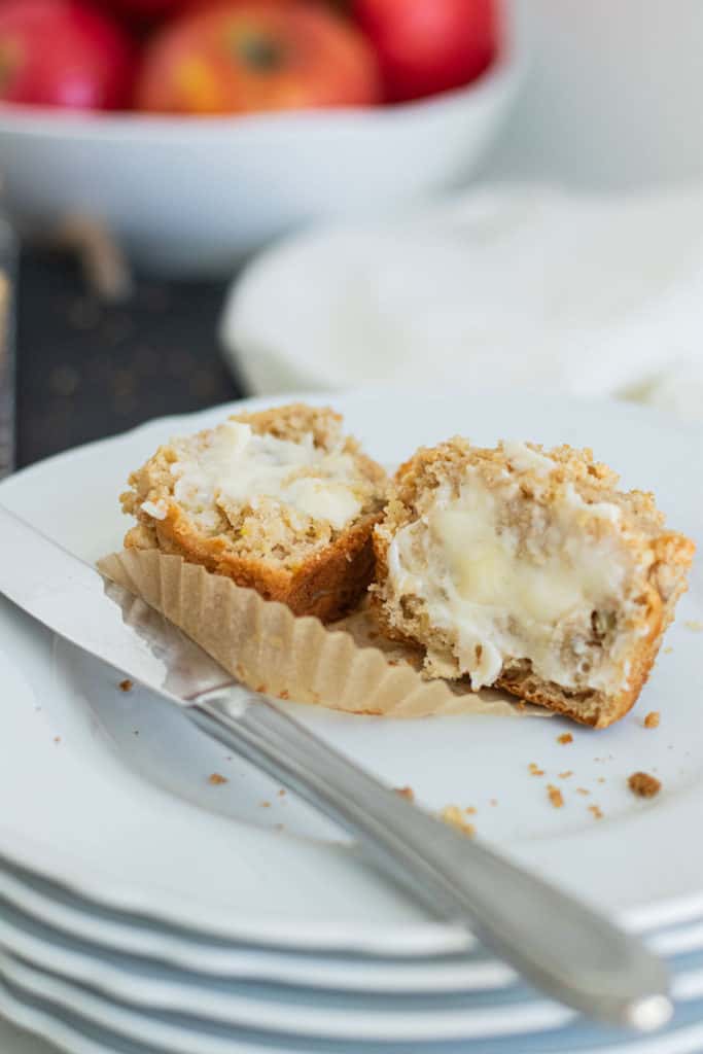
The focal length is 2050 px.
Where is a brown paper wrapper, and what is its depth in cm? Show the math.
Position in the image: (294, 644)
Edge pixels: (98, 565), (547, 713)
Size in the image = √((547 − 98)² + (713 − 565)²) = 473 px
Actual size ≈ 10.7 cm
Distance = focal length × actual size / size in the image = 2050 × 10.7 / 473 = 46.4 cm
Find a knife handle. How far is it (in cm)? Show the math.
Position in the image: (453, 869)
Edge pixels: (201, 696), (668, 1016)
Size in the image = √((668 − 201)² + (1016 − 696)²) = 566 px
Actual size ≈ 10.4 cm
Distance = focal length × actual size / size in the image = 2050 × 10.4 / 566 = 37.7 cm
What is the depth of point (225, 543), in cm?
48.0
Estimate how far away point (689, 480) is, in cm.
53.4
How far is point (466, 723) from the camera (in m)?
0.456
